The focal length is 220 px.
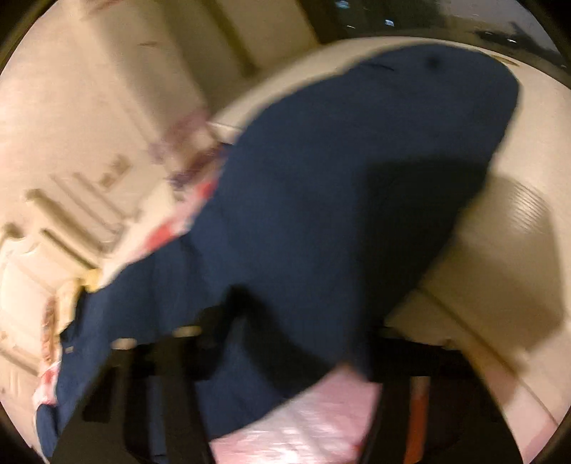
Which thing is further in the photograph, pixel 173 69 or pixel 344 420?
pixel 173 69

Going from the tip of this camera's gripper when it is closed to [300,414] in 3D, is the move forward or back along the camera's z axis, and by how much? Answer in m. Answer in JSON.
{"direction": "back", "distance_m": 0.029}

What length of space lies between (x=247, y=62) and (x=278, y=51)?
0.284 ft

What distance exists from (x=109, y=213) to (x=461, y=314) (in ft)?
3.86

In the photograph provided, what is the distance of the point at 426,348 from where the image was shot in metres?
0.06

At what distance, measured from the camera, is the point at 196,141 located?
271 millimetres

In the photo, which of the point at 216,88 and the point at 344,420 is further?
the point at 216,88

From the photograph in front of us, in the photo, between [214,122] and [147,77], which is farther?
[214,122]

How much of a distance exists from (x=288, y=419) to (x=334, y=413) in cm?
2.9

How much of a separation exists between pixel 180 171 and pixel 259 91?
16.6cm

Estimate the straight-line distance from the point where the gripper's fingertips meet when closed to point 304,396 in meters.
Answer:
0.07

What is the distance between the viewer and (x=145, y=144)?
0.853ft

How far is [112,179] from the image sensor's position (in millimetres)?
736

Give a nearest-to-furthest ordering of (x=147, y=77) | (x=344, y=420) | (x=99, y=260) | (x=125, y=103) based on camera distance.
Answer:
(x=344, y=420), (x=147, y=77), (x=125, y=103), (x=99, y=260)

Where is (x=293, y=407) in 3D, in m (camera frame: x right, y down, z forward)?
(0.004, 0.105, 0.105)

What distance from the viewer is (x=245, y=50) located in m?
0.36

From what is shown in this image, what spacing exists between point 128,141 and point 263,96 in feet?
2.71

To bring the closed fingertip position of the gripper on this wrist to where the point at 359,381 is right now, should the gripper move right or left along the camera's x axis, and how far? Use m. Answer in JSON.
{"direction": "right", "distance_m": 0.040}

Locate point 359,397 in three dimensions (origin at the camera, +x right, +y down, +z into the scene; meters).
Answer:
(0.041, 0.091, 0.095)

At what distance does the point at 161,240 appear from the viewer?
27.7 cm

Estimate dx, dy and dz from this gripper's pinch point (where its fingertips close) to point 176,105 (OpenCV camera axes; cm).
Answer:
(-14.4, -20.5, 9.3)

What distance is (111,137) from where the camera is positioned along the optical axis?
64.3cm

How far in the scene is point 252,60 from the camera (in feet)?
1.25

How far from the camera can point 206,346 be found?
0.07m

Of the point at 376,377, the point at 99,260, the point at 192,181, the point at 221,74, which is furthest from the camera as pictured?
the point at 99,260

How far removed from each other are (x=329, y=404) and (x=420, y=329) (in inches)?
2.63

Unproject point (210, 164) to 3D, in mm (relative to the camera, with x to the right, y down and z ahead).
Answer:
(-115, -108, 305)
